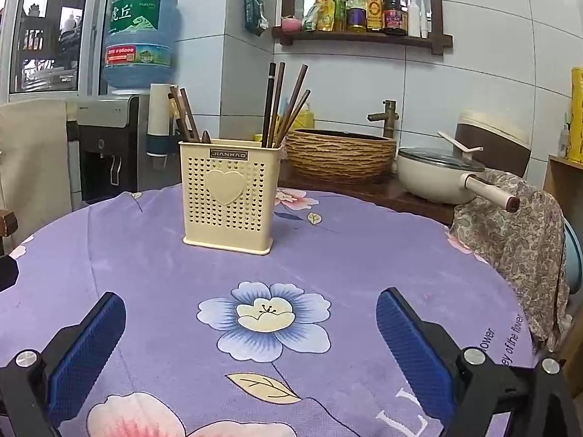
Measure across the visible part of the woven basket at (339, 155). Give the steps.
Physical size ≈ 14.7 cm
Edge pixels: (336, 181), (342, 132)
Apparent size = √((342 - 336)² + (181 - 132)²) = 49 px
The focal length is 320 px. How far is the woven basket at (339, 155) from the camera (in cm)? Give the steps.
Distance = focal length · physical size / apparent size = 320 · 14.7 / 49 = 96.0 cm
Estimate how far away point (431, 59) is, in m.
1.011
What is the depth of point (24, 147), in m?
0.876
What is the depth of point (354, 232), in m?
0.538
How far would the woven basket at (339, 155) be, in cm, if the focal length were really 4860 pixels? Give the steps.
Distance = focal length · physical size / apparent size = 4860 · 14.7 / 49 = 1458.0 cm
